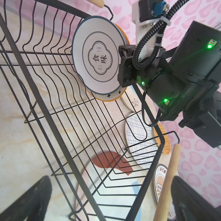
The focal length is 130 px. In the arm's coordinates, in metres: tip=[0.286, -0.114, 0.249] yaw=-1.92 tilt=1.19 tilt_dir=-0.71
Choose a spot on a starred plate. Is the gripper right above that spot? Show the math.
Starred plate: pixel (110, 97)
Where the gripper would land: (24, 195)
Gap right in the image ≈ 0.141 m
Gap up in the image ≈ 0.252 m
Image right, in the arm's axes = (cos(yaw), sin(yaw)) = (cos(-1.92), sin(-1.92)) = (-0.342, -0.940)
Image up, in the arm's axes = (-sin(yaw), cos(yaw)) = (0.940, -0.342)
Move = gap right * image right + gap up * image up = 0.141 * (-0.342, -0.940) + 0.252 * (0.940, -0.342) = (0.189, -0.219) m
Target = tip + move = (0.286, -0.114) + (0.189, -0.219) = (0.475, -0.333) m
Distance to move = sqrt(0.189^2 + (-0.219)^2) = 0.289 m
Lined up (within 0.02 m)? 0.289 >= 0.02, so no
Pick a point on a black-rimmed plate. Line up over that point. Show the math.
Black-rimmed plate: pixel (98, 58)
Where the gripper would land: (24, 195)
Gap right in the image ≈ 0.062 m
Gap up in the image ≈ 0.330 m
Image right, in the arm's axes = (cos(yaw), sin(yaw)) = (cos(-1.92), sin(-1.92)) = (-0.342, -0.940)
Image up, in the arm's axes = (-sin(yaw), cos(yaw)) = (0.940, -0.342)
Move = gap right * image right + gap up * image up = 0.062 * (-0.342, -0.940) + 0.330 * (0.940, -0.342) = (0.289, -0.171) m
Target = tip + move = (0.286, -0.114) + (0.289, -0.171) = (0.575, -0.285) m
Distance to move = sqrt(0.289^2 + (-0.171)^2) = 0.336 m
Already lined up (within 0.02 m)? 0.336 >= 0.02, so no
